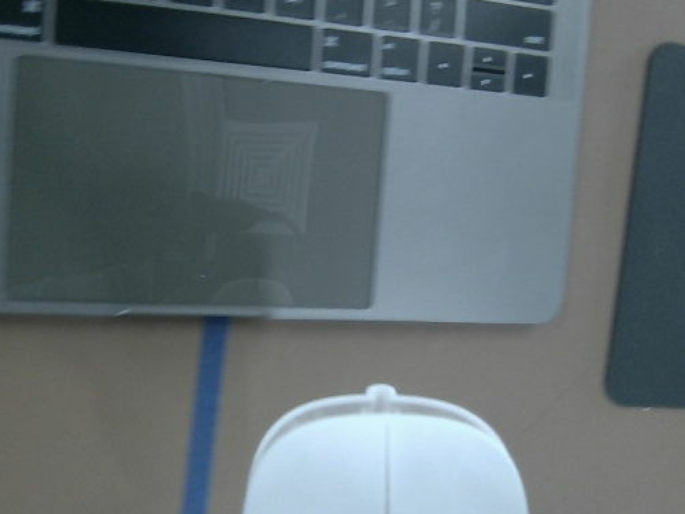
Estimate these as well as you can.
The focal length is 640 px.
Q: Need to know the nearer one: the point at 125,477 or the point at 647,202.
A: the point at 125,477
